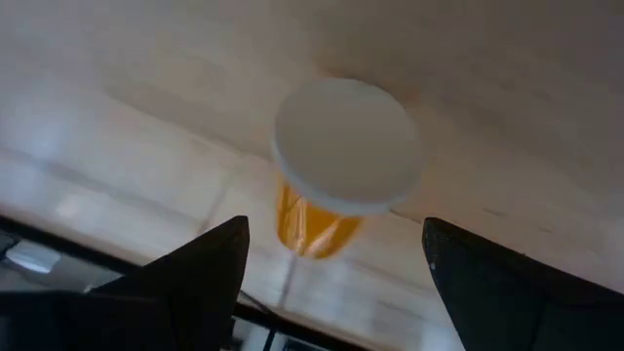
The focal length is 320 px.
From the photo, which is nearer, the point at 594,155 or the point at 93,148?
the point at 594,155

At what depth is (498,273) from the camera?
0.234 feet

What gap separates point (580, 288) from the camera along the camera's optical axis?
0.200ft

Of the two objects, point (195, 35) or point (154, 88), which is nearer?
point (195, 35)

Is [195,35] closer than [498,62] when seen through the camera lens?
No

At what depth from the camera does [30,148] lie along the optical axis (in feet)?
0.735

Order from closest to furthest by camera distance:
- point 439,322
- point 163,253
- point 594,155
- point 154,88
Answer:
1. point 594,155
2. point 154,88
3. point 439,322
4. point 163,253

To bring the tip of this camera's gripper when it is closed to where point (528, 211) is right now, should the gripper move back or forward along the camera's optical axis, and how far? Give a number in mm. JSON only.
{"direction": "forward", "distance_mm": 27}

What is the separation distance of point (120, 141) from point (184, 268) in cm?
14.9

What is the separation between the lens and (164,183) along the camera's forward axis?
0.211m

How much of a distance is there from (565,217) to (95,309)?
0.543 feet

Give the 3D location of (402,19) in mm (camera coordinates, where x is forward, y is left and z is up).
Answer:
(88, -25, 45)

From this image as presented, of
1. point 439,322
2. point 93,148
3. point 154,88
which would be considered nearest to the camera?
point 154,88

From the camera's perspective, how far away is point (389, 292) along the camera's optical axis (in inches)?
10.41

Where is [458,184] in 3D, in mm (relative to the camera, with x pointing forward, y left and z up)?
(135, -62, -3)

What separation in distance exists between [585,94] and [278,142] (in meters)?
0.090

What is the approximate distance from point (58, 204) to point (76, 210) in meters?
0.021

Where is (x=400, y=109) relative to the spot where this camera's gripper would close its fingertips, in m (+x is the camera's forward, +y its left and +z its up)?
(-0.007, -0.018, 0.041)

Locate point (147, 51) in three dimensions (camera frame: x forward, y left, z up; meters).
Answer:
(0.122, 0.065, 0.049)

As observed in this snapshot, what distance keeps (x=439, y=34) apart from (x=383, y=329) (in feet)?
1.165

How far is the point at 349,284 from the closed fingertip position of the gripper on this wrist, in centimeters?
17.9

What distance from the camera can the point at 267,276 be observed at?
1.045 feet

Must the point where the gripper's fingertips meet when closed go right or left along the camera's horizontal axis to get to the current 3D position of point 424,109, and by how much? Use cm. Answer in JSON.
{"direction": "right", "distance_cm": 2.8}

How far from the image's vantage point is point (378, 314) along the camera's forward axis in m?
0.323

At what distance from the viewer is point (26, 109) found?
0.181m

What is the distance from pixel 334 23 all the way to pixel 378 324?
1.124 feet

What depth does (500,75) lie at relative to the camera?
9.3 cm
